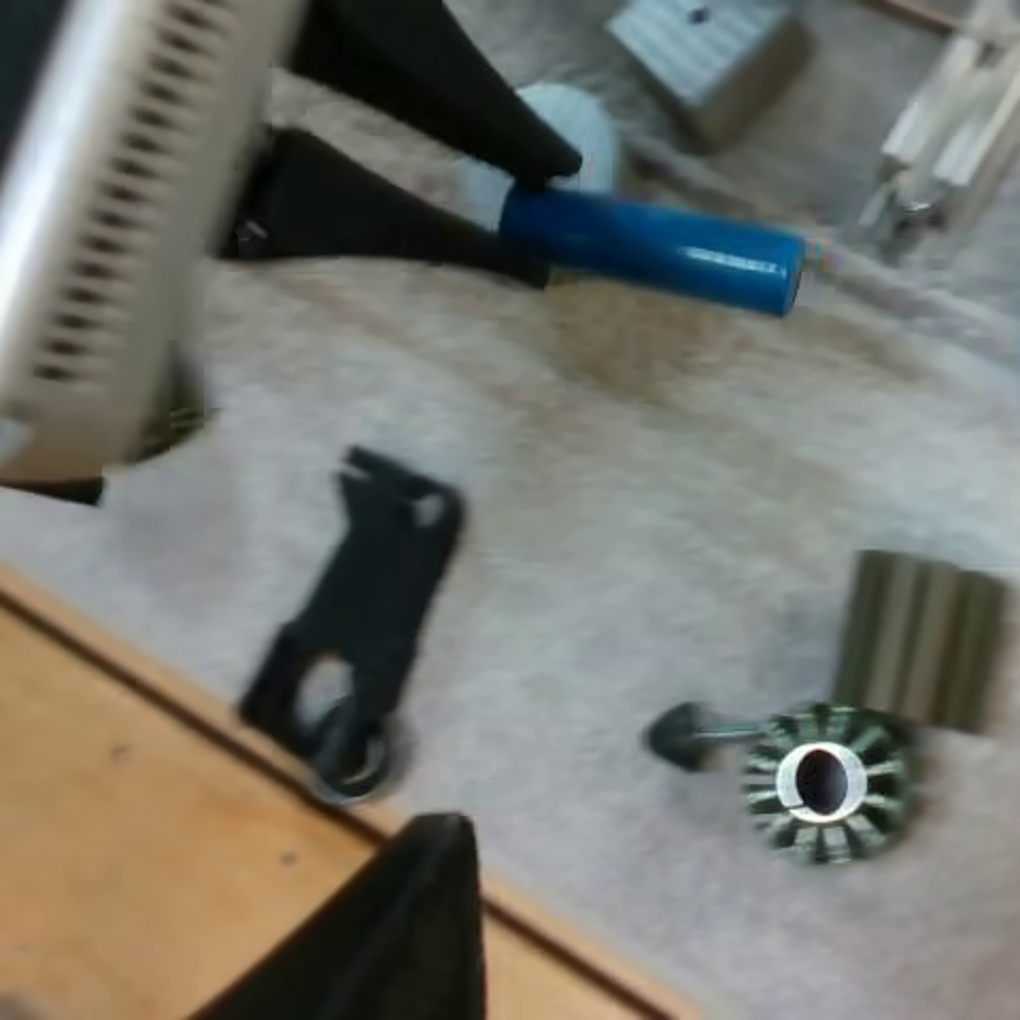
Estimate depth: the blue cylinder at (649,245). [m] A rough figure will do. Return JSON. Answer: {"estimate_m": 0.27}
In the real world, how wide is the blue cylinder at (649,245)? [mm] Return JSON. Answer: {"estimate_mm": 17}
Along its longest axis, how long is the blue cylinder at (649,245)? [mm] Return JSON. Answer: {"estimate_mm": 66}
